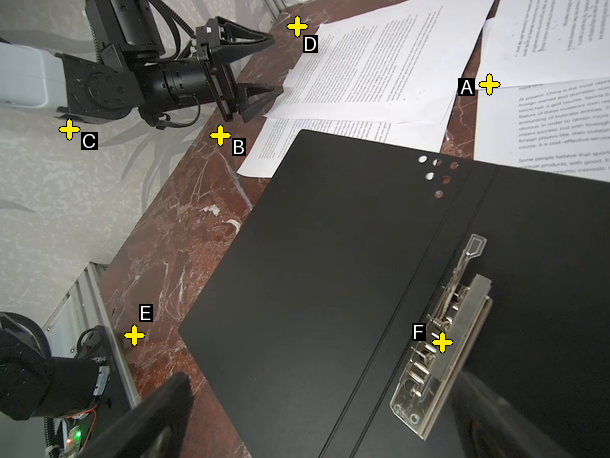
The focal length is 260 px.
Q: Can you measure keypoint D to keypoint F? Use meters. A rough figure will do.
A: 0.62m
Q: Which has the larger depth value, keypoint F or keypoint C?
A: Keypoint C, by depth.
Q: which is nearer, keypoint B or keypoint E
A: Going with keypoint E.
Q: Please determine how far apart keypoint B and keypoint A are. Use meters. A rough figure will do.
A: About 0.44m, straight-line.
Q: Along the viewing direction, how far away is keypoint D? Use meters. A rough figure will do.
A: Close to 0.56m.
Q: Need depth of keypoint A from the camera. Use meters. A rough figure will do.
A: It's about 0.25m away.
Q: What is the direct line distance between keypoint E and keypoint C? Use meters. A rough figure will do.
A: Roughly 0.40m in a straight line.
